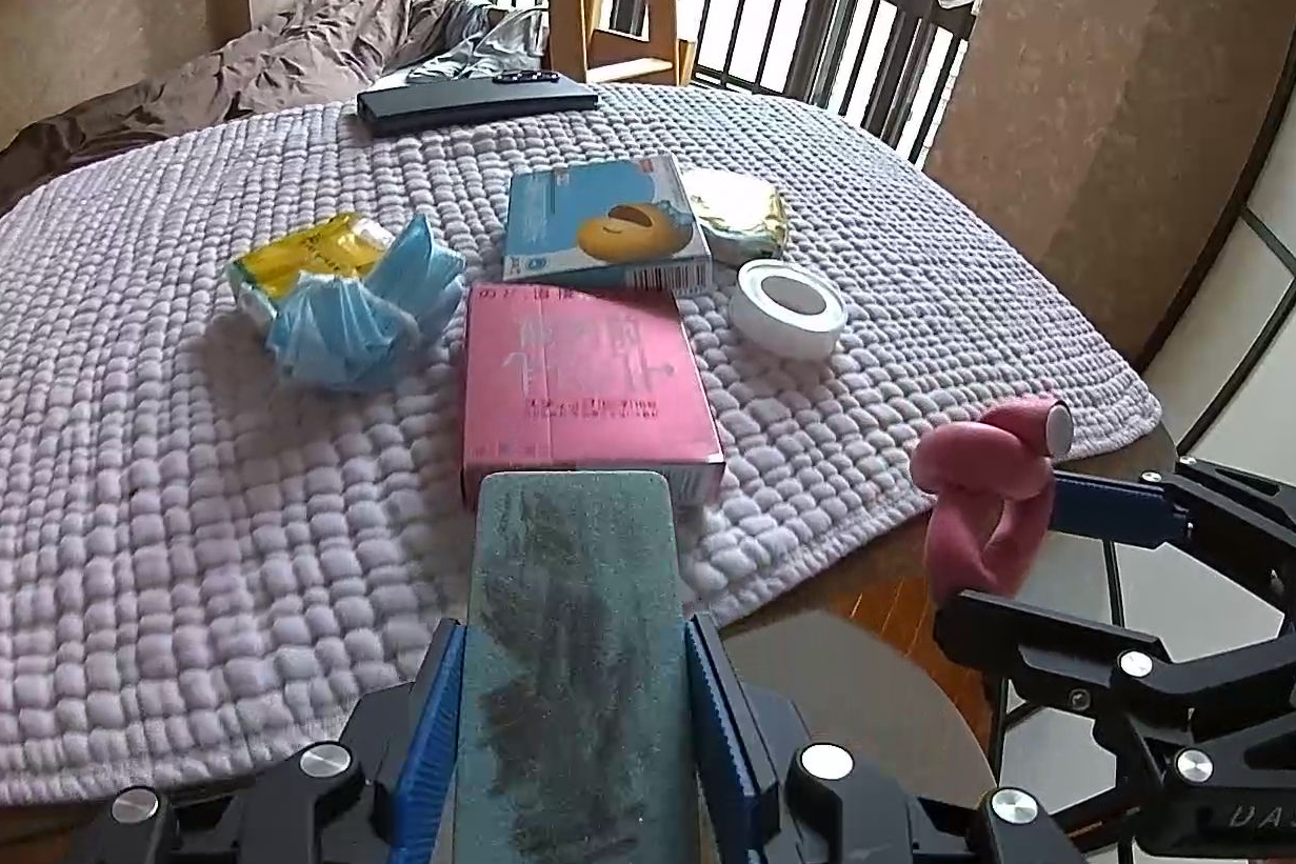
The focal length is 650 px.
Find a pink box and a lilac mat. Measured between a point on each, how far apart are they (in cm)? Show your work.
Pink box: at (587, 381), depth ≈ 19.7 cm
Lilac mat: at (103, 486), depth ≈ 17.8 cm
Difference across the image ≈ 16.7 cm
Depth difference = 19.7 − 17.8 = 1.9 cm
Distance = √(difference across the image² + depth difference²) = √(16.7² + 1.9²) = 16.8 cm
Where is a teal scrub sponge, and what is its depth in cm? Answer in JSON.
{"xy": [574, 686], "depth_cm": 10.6}
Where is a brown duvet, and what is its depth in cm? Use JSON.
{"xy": [324, 44], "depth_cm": 151.1}
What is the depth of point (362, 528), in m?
0.182
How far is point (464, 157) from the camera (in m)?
0.334
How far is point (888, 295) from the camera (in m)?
0.295
